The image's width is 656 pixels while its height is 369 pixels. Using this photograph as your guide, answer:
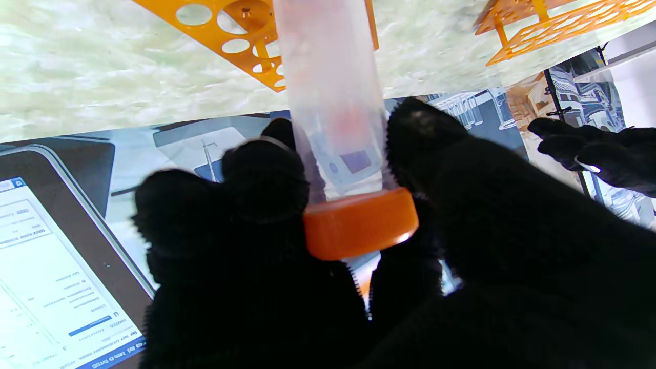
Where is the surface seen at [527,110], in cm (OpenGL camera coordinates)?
(197.0, 73.3, -271.8)

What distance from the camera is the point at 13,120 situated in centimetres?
26.4

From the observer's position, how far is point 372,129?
0.096m

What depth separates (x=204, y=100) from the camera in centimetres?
35.3

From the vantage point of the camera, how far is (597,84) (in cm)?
212.5

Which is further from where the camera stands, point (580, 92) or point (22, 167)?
point (580, 92)

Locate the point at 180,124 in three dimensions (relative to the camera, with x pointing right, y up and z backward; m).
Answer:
(-0.274, 0.115, -0.526)

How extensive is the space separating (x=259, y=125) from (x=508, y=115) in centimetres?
106.5

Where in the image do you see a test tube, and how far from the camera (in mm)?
[333,97], 92 mm

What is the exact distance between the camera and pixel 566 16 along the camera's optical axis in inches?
11.68

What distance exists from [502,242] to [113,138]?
22.65 inches

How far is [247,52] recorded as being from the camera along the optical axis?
195 mm

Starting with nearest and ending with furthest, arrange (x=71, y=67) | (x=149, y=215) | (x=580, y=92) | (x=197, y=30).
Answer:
1. (x=149, y=215)
2. (x=197, y=30)
3. (x=71, y=67)
4. (x=580, y=92)

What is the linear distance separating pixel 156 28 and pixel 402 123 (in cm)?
22.0

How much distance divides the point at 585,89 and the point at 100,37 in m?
2.560

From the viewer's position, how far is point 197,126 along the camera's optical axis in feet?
1.779

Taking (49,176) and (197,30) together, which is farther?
(49,176)

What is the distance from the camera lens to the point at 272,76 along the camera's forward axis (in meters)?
0.235
